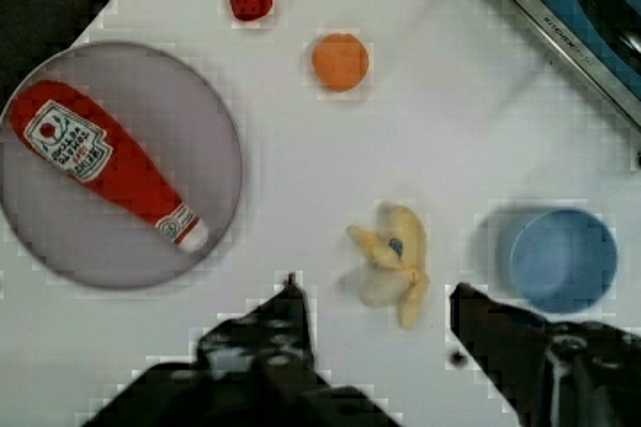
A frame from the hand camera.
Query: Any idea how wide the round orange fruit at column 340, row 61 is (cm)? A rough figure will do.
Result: 6 cm
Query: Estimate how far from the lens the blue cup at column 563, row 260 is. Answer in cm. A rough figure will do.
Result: 59 cm
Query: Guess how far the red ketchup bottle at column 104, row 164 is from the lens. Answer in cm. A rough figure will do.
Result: 53 cm
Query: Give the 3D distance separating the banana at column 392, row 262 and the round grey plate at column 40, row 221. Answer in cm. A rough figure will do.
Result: 37 cm
